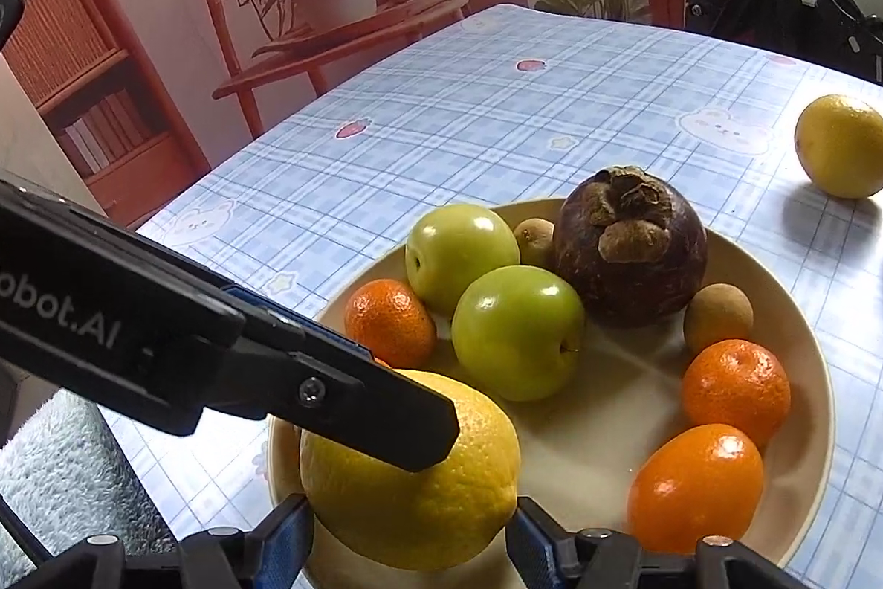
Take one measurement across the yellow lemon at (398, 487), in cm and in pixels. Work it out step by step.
True size ~ 5.1 cm
Endpoints: (330, 532), (508, 418)
Apparent size = sqrt((508 - 330)**2 + (532 - 418)**2) = 211 px
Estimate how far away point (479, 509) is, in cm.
12.3
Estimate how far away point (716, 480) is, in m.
0.130
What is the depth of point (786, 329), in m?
0.157
